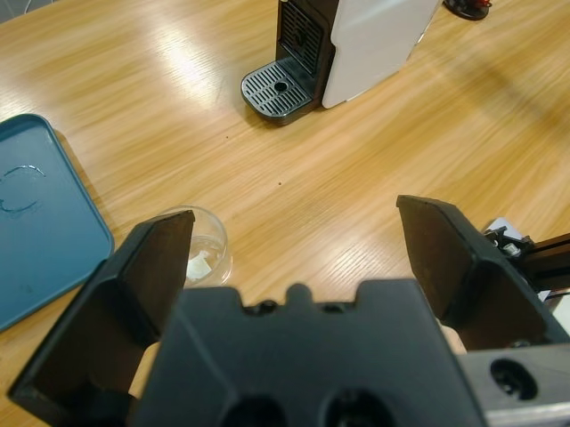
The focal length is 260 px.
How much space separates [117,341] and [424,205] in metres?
0.11

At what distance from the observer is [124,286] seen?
0.240 feet

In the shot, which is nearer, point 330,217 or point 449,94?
point 330,217

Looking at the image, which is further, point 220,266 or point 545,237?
point 545,237

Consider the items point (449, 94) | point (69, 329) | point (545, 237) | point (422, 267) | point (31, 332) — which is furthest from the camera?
point (449, 94)

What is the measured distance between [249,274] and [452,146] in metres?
0.36

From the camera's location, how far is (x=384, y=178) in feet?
1.22

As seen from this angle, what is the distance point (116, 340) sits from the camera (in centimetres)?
7.5

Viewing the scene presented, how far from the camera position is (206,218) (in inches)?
12.69

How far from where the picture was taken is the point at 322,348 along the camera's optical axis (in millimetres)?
46

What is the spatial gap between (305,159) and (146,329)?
31.7 cm

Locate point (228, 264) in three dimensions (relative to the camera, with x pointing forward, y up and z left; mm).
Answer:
(307, -39, 73)

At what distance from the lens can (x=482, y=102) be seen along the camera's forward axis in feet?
1.46

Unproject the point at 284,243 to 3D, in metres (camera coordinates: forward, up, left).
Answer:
(0.325, -0.015, 0.008)

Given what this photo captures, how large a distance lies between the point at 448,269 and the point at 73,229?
0.36m

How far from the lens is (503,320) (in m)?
0.07

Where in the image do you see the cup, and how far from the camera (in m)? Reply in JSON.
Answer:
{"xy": [200, 253], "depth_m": 0.307}

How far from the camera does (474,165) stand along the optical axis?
39.9cm
